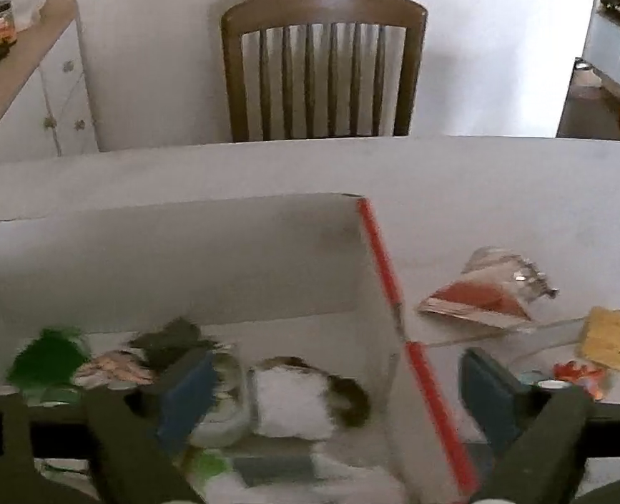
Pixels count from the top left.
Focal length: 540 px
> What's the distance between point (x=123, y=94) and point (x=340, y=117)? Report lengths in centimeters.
51.6 centimeters.
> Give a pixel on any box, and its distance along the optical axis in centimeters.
(x=172, y=246), 34.4 centimeters
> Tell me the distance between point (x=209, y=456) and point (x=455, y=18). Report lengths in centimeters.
119.9 centimeters.
